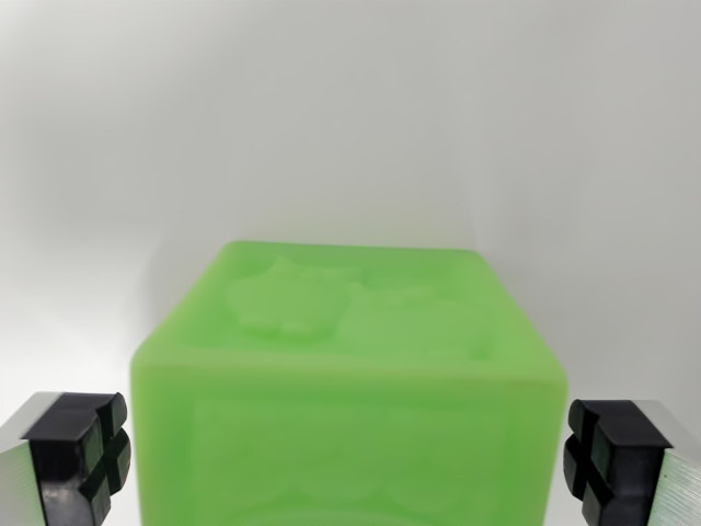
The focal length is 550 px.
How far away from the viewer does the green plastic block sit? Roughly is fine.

around 70mm

